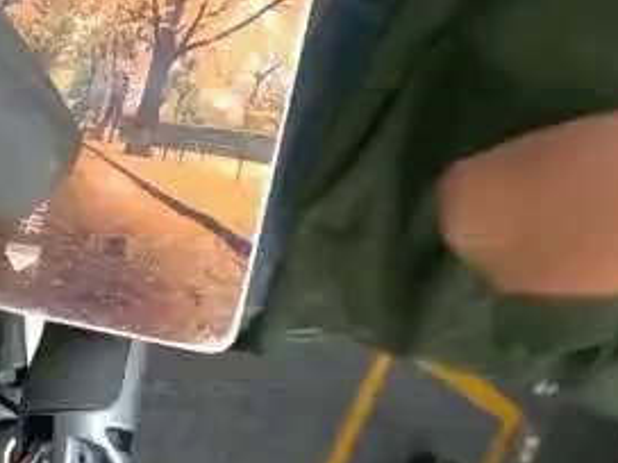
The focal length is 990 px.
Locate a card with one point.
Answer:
[121,37]

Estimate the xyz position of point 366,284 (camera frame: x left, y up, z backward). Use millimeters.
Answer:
(-38, -39, -734)

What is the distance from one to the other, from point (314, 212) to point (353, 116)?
0.071m

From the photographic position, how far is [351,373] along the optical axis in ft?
5.670

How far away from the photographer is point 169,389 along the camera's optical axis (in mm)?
1440

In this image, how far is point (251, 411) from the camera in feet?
5.152

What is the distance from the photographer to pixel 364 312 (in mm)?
750

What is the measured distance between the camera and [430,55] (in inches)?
27.63

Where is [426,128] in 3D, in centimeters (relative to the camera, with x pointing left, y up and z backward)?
(-7.1, 6.6, -69.0)

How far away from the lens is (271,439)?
5.292 ft

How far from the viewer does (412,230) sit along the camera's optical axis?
0.700 meters

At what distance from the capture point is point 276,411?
1611mm
